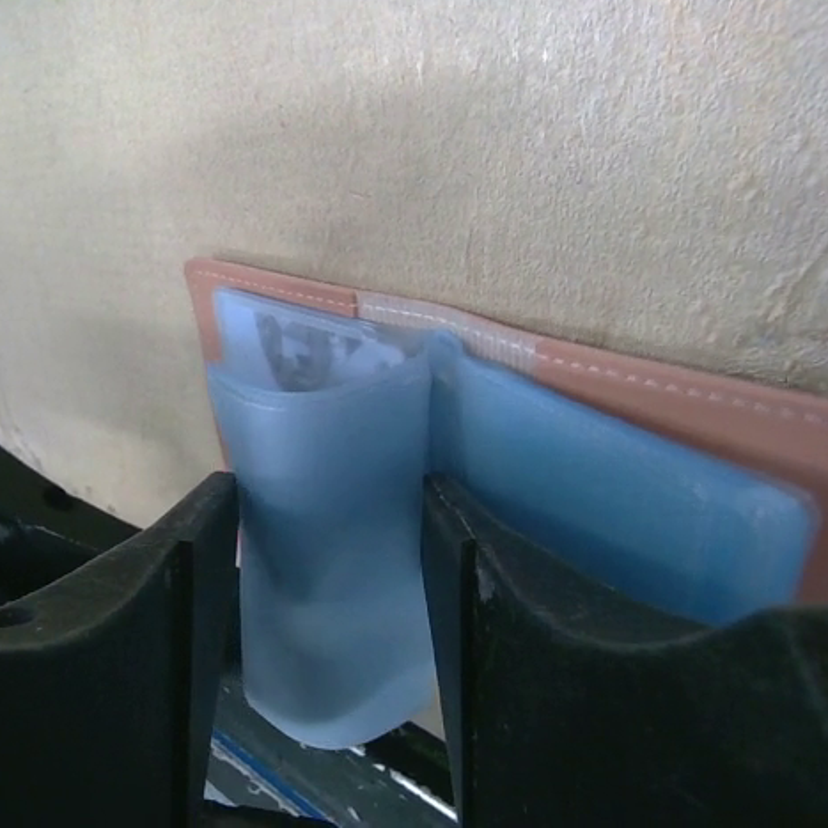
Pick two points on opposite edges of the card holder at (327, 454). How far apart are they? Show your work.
Physical size ~ 9.9 cm
Edges: (318, 321), (323, 746)
Size in pixels = sqrt((323 - 318)**2 + (746 - 321)**2) = 425 px
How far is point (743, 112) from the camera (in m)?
0.09
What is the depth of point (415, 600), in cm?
16.0
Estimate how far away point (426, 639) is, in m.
0.17
